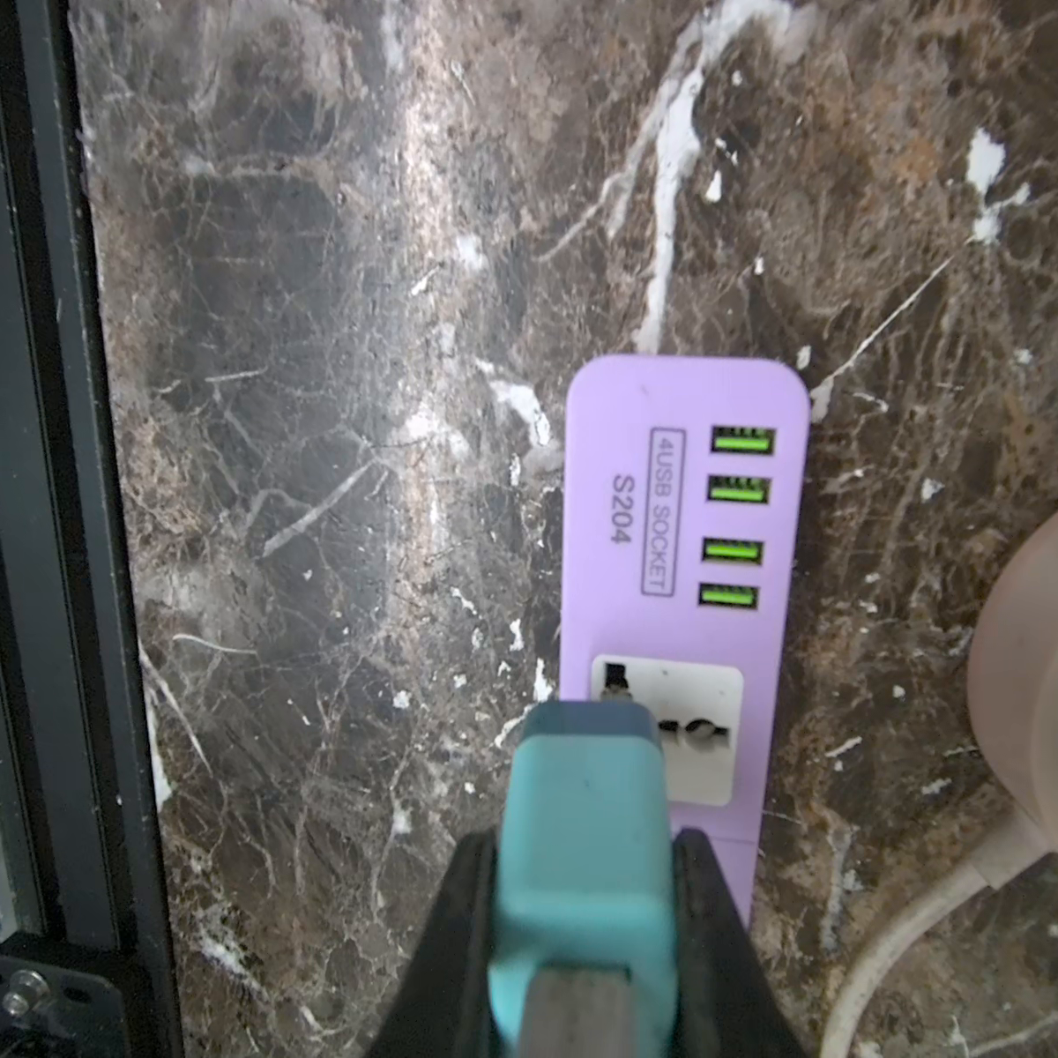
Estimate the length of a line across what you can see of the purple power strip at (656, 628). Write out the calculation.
Real size ≈ 4.8 cm
Edges: (561, 618), (781, 643)
Size in the image = √((781 - 561)² + (643 - 618)²) = 221 px
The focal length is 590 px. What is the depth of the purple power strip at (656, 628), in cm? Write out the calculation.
Distance from the camera = focal length × real size / size in the image = 590 × 4.8 / 221 = 12.8 cm
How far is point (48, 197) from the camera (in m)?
0.154
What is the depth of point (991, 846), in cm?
15.0
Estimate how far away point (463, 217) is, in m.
0.144
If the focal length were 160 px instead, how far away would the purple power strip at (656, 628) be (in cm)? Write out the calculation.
Distance from the camera = focal length × real size / size in the image = 160 × 4.8 / 221 = 3.5 cm
